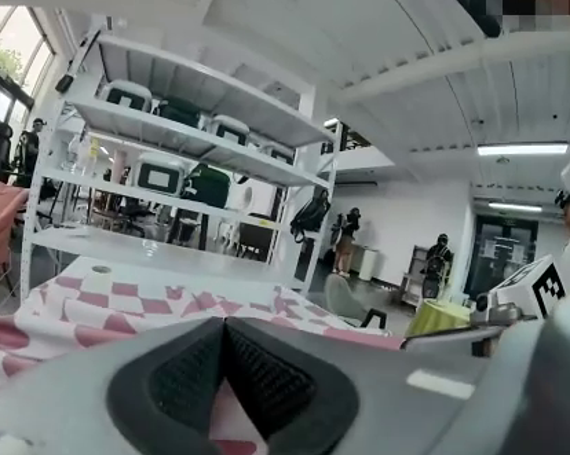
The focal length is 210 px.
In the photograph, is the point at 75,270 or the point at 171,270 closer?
the point at 75,270

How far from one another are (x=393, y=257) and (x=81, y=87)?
10536 mm

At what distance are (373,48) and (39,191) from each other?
2.929m

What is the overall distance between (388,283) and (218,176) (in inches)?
187.60

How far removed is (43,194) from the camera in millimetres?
1492

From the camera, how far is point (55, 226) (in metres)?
0.779

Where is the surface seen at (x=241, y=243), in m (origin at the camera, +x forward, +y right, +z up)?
(2.589, -0.539, -0.213)

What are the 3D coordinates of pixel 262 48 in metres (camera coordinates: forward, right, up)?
(1.726, -0.115, 1.828)

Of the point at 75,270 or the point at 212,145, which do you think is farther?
the point at 212,145

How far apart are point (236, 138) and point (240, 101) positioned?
0.311m

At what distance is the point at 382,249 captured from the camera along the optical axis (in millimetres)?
5020

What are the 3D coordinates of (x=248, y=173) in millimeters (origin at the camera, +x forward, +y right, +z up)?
(1933, -335, 517)

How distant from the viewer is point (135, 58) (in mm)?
828

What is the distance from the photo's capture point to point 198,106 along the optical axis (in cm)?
148.0

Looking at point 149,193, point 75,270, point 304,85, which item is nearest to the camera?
point 75,270

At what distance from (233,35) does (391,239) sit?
492.5cm

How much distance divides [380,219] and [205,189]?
4846 mm

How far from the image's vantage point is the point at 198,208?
3.659ft

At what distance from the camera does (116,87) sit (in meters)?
0.812

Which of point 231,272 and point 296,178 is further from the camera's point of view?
point 296,178

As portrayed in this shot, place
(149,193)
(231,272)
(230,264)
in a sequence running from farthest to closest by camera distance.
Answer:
(230,264), (231,272), (149,193)

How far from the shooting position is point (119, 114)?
0.764 meters

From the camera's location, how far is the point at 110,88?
0.793 m
